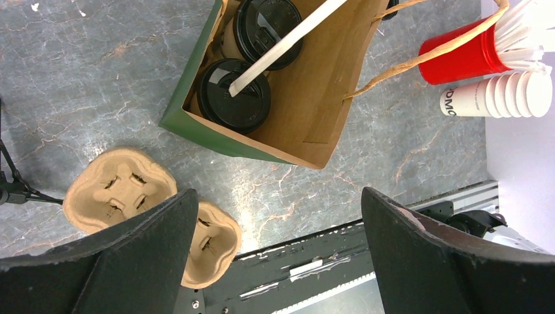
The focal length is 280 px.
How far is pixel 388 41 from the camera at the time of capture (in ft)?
1.94

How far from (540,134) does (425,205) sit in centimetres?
34.5

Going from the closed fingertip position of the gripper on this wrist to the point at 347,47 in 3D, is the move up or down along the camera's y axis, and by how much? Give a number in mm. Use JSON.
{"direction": "up", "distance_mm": 118}

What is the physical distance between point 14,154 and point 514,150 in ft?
3.36

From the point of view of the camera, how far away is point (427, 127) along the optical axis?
655 millimetres

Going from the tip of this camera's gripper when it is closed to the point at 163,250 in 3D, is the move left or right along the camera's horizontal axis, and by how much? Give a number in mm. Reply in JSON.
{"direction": "left", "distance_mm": 42}

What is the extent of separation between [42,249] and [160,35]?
32.5 centimetres

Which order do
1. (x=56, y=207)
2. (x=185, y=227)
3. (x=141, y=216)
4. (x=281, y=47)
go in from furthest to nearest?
(x=56, y=207)
(x=281, y=47)
(x=185, y=227)
(x=141, y=216)

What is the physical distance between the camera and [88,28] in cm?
36.8

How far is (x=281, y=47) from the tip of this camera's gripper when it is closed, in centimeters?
18.8

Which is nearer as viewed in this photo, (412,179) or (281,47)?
(281,47)

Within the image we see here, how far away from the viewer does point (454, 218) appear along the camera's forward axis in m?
0.56

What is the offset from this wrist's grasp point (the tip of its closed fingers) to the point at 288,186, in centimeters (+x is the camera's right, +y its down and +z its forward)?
(1.4, 3.3, 35.6)

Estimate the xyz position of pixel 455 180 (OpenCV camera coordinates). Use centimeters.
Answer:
(43.9, 5.8, 70.9)

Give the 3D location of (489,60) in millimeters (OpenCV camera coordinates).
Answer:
(381, -179, 514)

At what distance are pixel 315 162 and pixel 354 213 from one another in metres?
0.38

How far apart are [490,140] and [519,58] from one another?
35.3 cm

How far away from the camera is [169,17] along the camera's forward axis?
0.41m

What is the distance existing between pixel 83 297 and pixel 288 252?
1.552 ft

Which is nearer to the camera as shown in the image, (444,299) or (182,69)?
(444,299)

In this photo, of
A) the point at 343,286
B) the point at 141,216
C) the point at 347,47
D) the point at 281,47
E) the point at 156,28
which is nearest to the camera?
the point at 141,216

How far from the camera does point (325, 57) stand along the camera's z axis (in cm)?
28.4

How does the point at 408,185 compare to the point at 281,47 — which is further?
the point at 408,185

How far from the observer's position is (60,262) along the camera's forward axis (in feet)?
0.19

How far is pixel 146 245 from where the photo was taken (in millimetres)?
92

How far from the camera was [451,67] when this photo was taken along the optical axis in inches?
22.80

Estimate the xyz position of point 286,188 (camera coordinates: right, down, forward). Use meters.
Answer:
(0.008, 0.054, 0.504)
